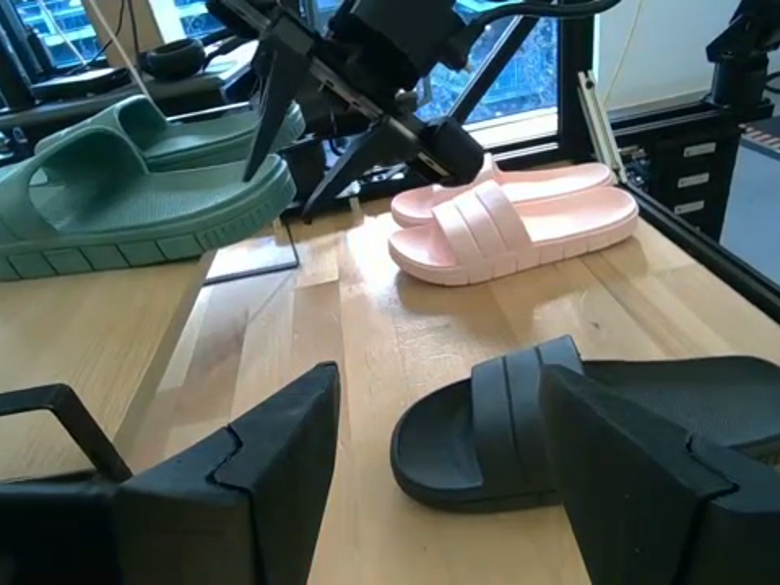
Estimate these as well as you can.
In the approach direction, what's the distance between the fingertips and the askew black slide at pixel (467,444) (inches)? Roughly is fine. In the pointing direction, the distance still to close between the jaws and the askew black slide at pixel (467,444) is 7 inches.
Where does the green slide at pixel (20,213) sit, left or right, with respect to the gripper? With respect to the fingers, the green slide at pixel (20,213) is located on the left.
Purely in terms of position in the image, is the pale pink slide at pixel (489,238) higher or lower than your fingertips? The pale pink slide at pixel (489,238) is higher in the image.
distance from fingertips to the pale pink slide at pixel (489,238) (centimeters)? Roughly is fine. The straight-line distance between the gripper tips and the pale pink slide at pixel (489,238) is 40 centimeters.
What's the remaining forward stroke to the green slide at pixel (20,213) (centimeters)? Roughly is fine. The axial distance from the jaws to the green slide at pixel (20,213) is 20 centimeters.
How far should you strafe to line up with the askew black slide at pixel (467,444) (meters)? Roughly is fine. Measured left/right from the fingertips, the askew black slide at pixel (467,444) sits 0.03 meters to the right.
